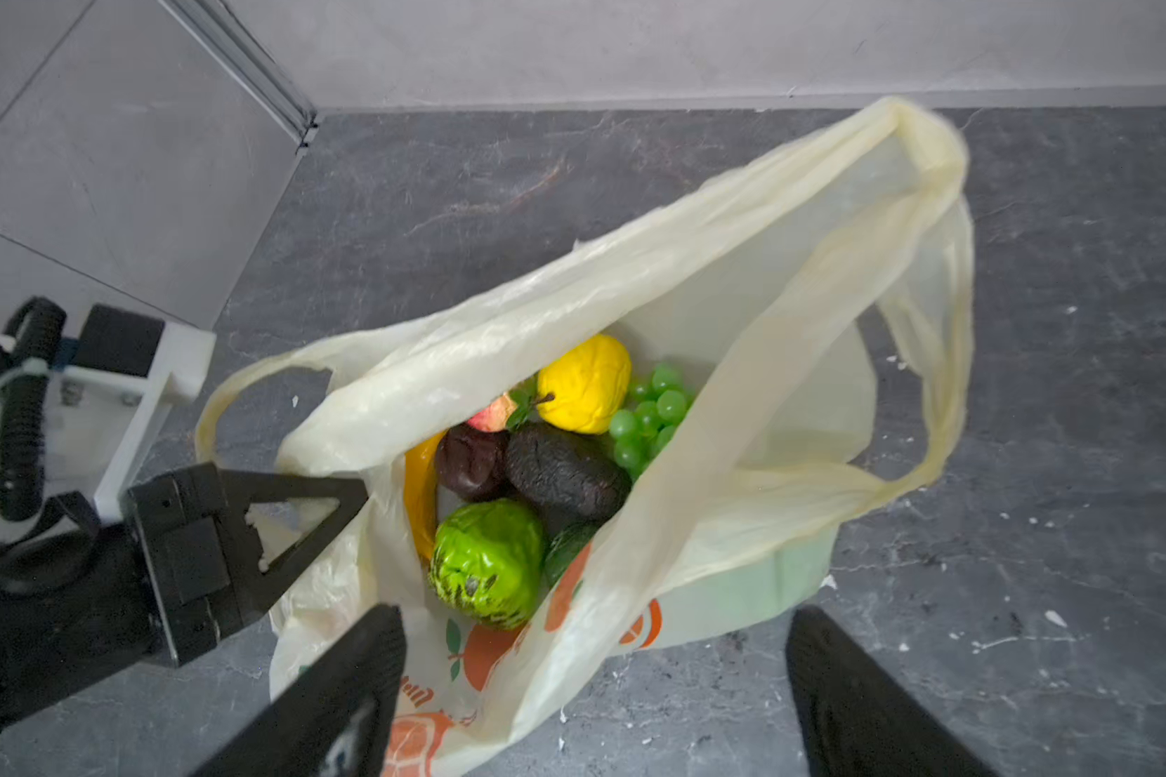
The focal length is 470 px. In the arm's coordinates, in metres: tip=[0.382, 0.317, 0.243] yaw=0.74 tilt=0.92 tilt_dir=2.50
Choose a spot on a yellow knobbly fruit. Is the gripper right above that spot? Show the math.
Yellow knobbly fruit: pixel (584, 390)
Spot straight below the gripper: (685, 598)
Error right in the picture ≈ -0.049 m
Error up in the picture ≈ 0.112 m
Picture right, in the arm's axes = (cos(yaw), sin(yaw)) = (cos(0.74), sin(0.74)) = (0.738, 0.674)
Picture up, in the arm's axes = (-sin(yaw), cos(yaw)) = (-0.674, 0.738)
Move = error right · picture right + error up · picture up = -0.049 · (0.738, 0.674) + 0.112 · (-0.674, 0.738) = (-0.112, 0.050) m
Goal = tip + move = (0.382, 0.317) + (-0.112, 0.050) = (0.270, 0.367) m
Distance to move = √((-0.112)² + 0.050²) = 0.123 m
Lined up (within 0.02 m)? 0.123 ≥ 0.02, so no
